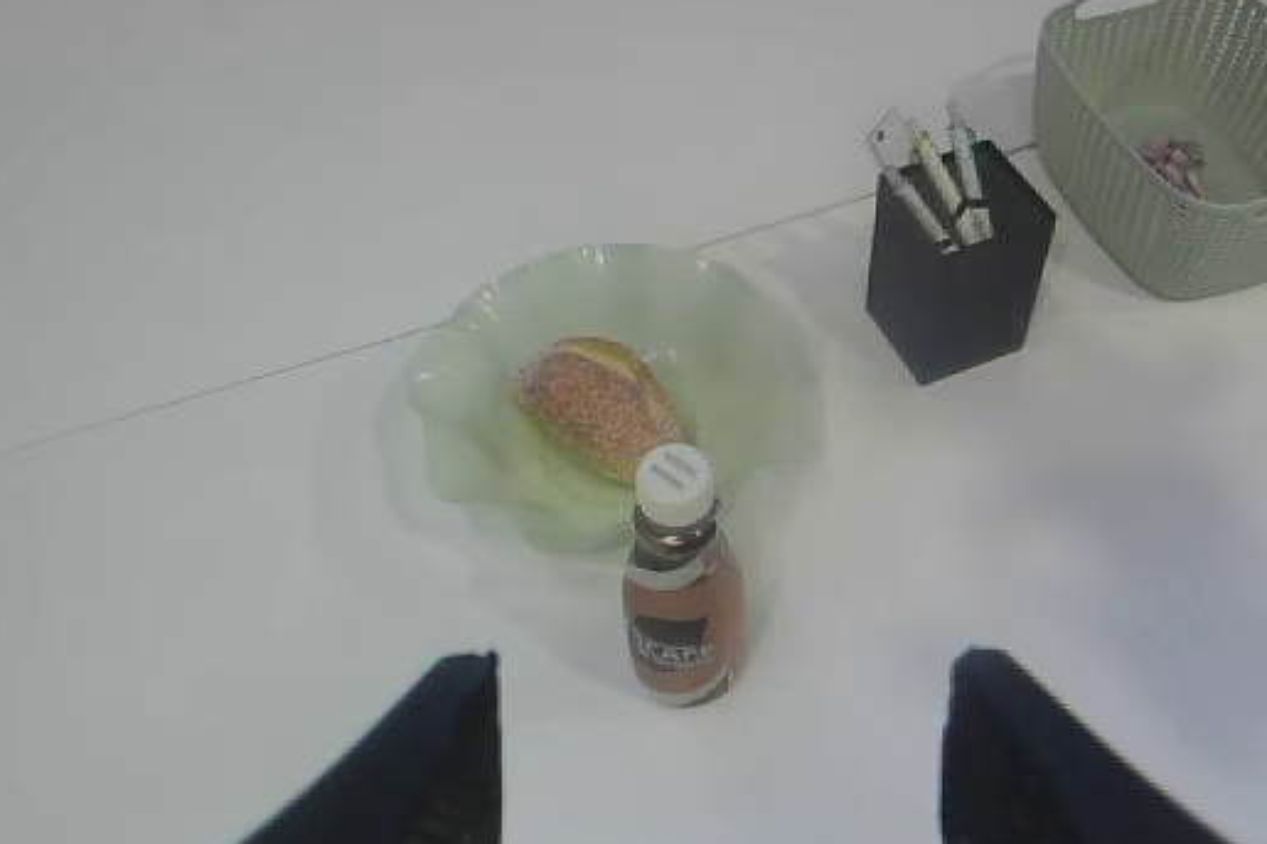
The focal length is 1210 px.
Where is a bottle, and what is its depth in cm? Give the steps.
Location: (682, 572)
Edge pixels: (626, 577), (739, 571)
Apparent span = sqrt((739 - 626)^2 + (577 - 571)^2) = 113 px
Physical span ≈ 5.0 cm
Distance from the camera = focal length * physical span / apparent span = 1210 * 5.0 / 113 = 53.5 cm
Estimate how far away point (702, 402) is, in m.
0.712
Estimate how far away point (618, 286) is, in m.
0.728
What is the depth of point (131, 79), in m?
0.925
